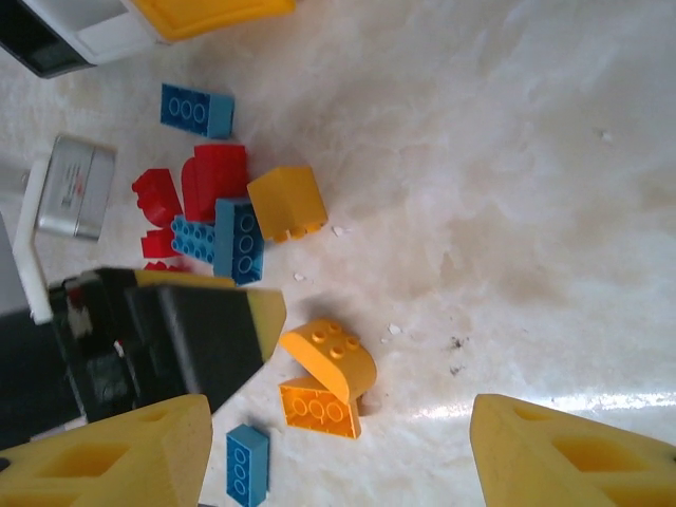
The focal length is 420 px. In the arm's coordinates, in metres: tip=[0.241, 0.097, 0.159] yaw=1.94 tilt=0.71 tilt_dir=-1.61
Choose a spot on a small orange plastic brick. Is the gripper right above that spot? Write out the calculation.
Small orange plastic brick: pixel (311, 407)
Where the gripper would land: (521, 284)
Gap right in the image ≈ -0.124 m
Gap up in the image ≈ -0.102 m
Image right, in the arm's axes = (cos(yaw), sin(yaw)) = (cos(1.94), sin(1.94)) = (-0.361, 0.933)
Image up, in the arm's axes = (-sin(yaw), cos(yaw)) = (-0.933, -0.361)
Move = gap right × image right + gap up × image up = -0.124 × (-0.361, 0.933) + (-0.102) × (-0.933, -0.361) = (0.140, -0.079) m
Target = tip + move = (0.241, 0.097) + (0.140, -0.079) = (0.381, 0.018) m
Length of the move = √(0.140² + (-0.079)²) = 0.161 m
Lined up (within 0.02 m)? 0.161 ≥ 0.02, so no
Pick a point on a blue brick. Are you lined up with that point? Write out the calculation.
Blue brick: pixel (203, 113)
Where the gripper would land: (521, 284)
Gap right in the image ≈ -0.228 m
Gap up in the image ≈ 0.102 m
Image right, in the arm's axes = (cos(yaw), sin(yaw)) = (cos(1.94), sin(1.94)) = (-0.361, 0.933)
Image up, in the arm's axes = (-sin(yaw), cos(yaw)) = (-0.933, -0.361)
Move = gap right × image right + gap up × image up = -0.228 × (-0.361, 0.933) + 0.102 × (-0.933, -0.361) = (-0.013, -0.250) m
Target = tip + move = (0.241, 0.097) + (-0.013, -0.250) = (0.228, -0.153) m
Length of the move = √((-0.013)² + (-0.250)²) = 0.250 m
Lined up (within 0.02 m)? 0.250 ≥ 0.02, so no
